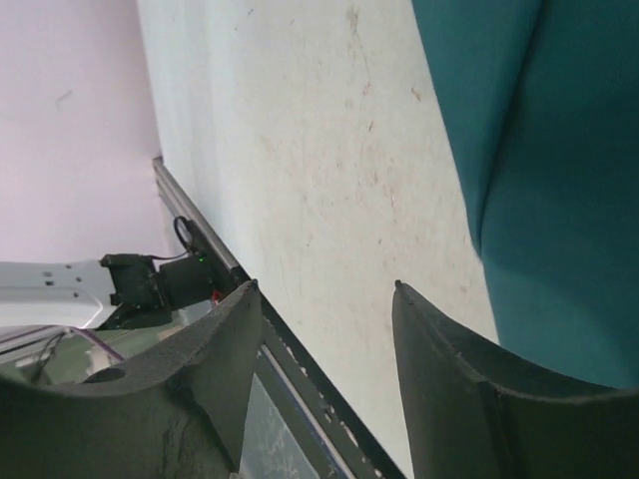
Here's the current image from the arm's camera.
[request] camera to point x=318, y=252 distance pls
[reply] 31.1 centimeters
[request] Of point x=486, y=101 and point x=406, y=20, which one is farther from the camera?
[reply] Point x=406, y=20
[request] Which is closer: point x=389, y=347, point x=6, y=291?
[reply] Point x=389, y=347
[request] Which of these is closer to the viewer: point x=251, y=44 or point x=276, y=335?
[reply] Point x=251, y=44
